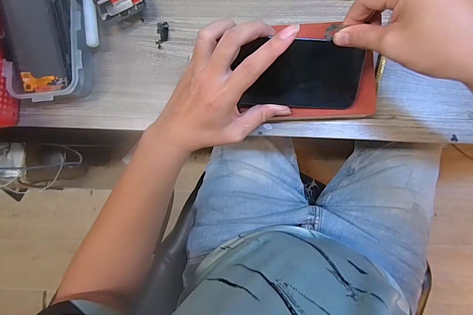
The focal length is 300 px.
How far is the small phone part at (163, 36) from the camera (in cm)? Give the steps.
Edge pixels: (161, 22), (160, 48)
Actual size ≈ 3.7 cm
Size in the image = √((161 − 160)² + (48 − 22)²) = 26 px
Distance = focal length × actual size / size in the image = 300 × 3.7 / 26 = 42.7 cm
